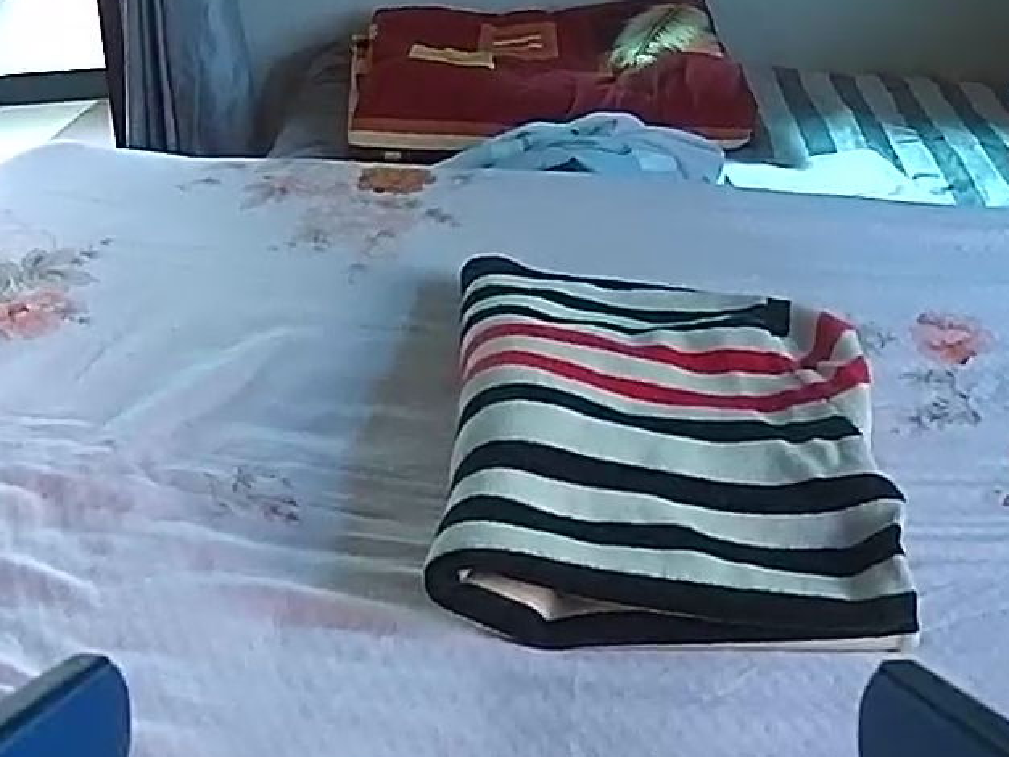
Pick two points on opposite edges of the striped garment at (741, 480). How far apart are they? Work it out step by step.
Real size: about 19.7 cm
Edges: (456, 444), (901, 501)
Size in the image = sqrt((901 - 456)^2 + (501 - 444)^2) = 449 px
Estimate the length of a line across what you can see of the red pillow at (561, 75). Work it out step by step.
Real size: about 60.6 cm
Edges: (353, 81), (740, 70)
Size in the image = sqrt((740 - 353)^2 + (81 - 70)^2) = 387 px
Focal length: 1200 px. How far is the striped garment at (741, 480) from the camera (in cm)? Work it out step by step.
Distance = focal length * real size / size in the image = 1200 * 19.7 / 449 = 52.7 cm
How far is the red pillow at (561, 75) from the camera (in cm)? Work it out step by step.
Distance = focal length * real size / size in the image = 1200 * 60.6 / 387 = 187.9 cm
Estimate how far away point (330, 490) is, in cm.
59.5
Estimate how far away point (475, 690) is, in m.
0.470
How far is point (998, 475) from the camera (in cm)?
58.5
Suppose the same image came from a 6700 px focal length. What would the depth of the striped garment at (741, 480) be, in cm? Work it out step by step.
Distance = focal length * real size / size in the image = 6700 * 19.7 / 449 = 294.0 cm
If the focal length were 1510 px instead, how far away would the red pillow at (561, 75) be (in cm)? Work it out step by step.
Distance = focal length * real size / size in the image = 1510 * 60.6 / 387 = 236.4 cm
